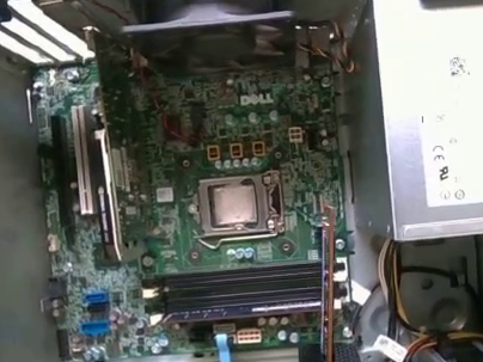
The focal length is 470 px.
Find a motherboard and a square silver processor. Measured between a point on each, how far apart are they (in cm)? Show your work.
Motherboard: pixel (190, 186), depth ≈ 38.5 cm
Square silver processor: pixel (244, 204), depth ≈ 38.0 cm
Difference across the image ≈ 4.7 cm
Depth difference = 38.5 − 38.0 = 0.5 cm
Distance = √(difference across the image² + depth difference²) = √(4.7² + 0.5²) = 4.7 cm
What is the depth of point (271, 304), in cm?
37.2
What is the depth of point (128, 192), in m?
0.335
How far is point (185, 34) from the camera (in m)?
0.257
